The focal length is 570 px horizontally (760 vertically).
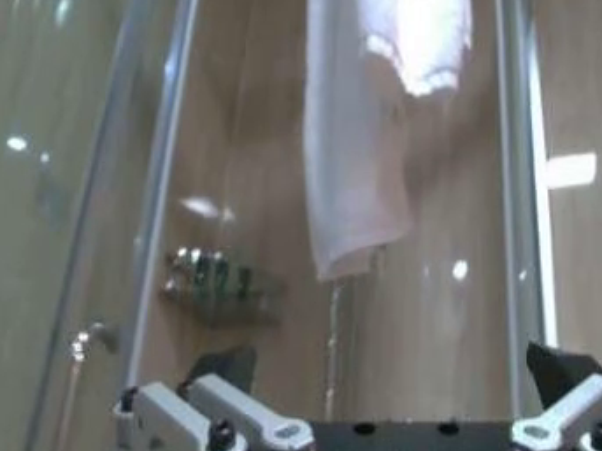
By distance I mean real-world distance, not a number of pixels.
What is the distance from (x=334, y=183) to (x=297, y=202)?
89.2 cm

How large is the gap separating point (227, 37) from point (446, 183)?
0.710 m

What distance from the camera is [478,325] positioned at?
1.224 m

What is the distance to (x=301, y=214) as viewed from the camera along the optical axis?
1475 mm

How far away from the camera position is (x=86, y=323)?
0.602m

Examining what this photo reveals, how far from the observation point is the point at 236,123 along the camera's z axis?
1.649 m

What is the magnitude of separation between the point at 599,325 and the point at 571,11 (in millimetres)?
601

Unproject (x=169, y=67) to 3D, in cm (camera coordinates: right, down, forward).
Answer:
(-15.0, -13.9, 68.1)

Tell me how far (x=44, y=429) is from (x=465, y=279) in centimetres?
92.1

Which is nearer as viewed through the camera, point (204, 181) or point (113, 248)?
point (113, 248)

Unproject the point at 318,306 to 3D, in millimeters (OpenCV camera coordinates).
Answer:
(47, 142, 1391)

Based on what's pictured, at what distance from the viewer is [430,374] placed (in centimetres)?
123.8

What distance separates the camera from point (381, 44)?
54.7cm

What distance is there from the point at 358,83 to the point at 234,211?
1013 millimetres

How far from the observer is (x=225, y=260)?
150.6cm

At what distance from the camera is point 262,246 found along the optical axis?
1503mm

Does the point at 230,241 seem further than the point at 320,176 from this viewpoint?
Yes

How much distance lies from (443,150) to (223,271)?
58.3cm

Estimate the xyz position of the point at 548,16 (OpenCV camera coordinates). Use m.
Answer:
(0.623, -0.393, 1.364)

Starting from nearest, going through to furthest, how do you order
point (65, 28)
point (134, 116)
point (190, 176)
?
point (134, 116)
point (65, 28)
point (190, 176)

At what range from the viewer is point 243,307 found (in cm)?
144.1

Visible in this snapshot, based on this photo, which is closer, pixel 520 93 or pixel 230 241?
pixel 520 93

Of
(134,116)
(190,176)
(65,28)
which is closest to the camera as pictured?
(134,116)
